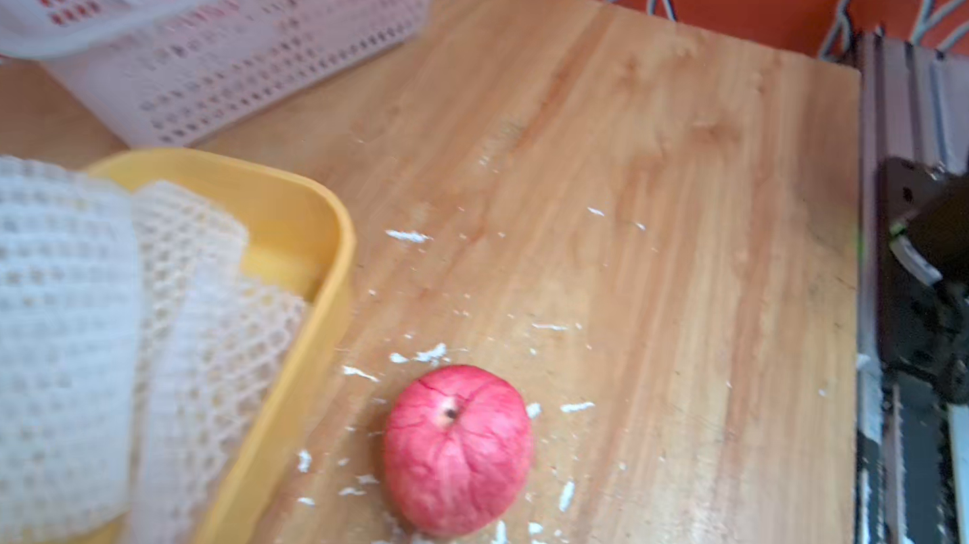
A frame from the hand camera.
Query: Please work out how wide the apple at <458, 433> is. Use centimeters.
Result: The apple at <458, 433>: about 6.2 cm.
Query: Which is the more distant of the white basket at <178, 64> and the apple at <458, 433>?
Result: The white basket is further.
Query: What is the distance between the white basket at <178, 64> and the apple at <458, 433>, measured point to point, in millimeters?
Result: That's roughly 292 mm.
